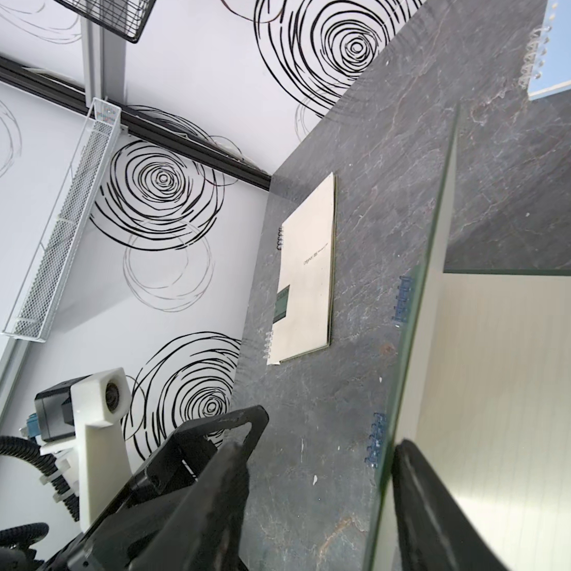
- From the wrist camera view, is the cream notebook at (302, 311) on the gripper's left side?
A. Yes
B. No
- A
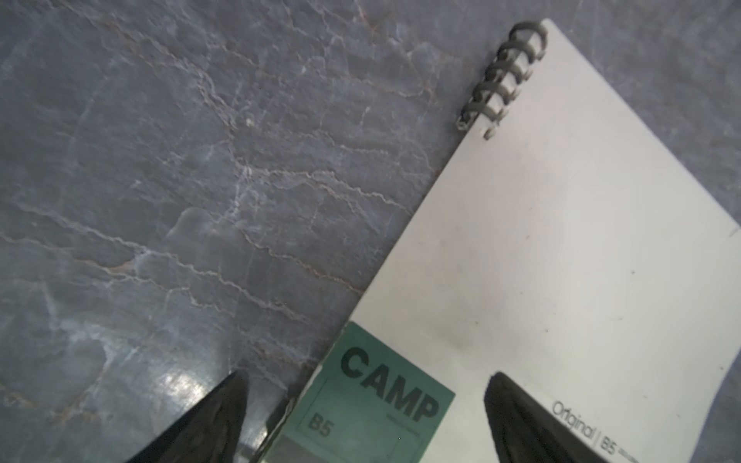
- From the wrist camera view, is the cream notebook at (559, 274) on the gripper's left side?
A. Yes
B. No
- B
